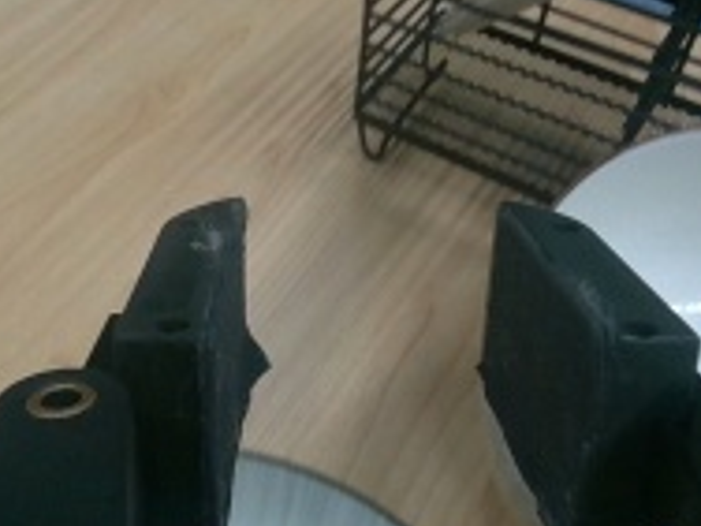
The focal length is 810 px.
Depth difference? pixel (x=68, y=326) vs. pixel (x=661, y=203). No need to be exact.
3 inches

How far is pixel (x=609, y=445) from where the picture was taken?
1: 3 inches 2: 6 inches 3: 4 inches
1

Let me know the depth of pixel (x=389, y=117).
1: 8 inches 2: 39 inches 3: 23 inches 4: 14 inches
4

